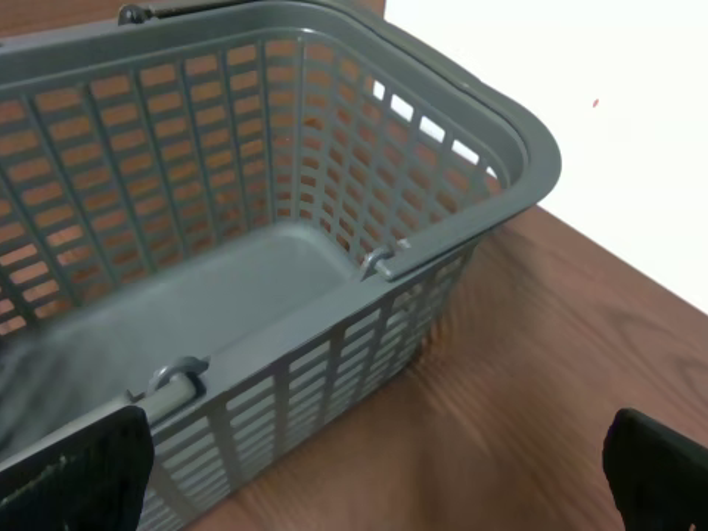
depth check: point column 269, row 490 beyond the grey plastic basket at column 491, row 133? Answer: yep
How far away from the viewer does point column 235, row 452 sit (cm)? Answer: 29.8 centimeters
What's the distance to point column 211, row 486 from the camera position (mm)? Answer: 329 millimeters
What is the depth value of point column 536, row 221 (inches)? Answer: 26.0 inches
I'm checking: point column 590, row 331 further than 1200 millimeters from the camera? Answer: nope
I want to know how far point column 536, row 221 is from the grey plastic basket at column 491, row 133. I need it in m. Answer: 0.386 meters
